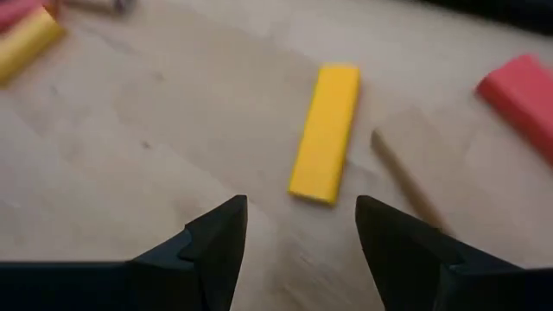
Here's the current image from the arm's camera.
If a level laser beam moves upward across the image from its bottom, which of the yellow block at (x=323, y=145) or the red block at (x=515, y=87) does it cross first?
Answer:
the yellow block
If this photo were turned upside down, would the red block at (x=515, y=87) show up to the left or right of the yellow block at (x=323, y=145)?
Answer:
left
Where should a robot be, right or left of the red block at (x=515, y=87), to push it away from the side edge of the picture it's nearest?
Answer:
right
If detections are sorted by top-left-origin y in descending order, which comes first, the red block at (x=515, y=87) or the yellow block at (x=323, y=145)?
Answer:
the yellow block
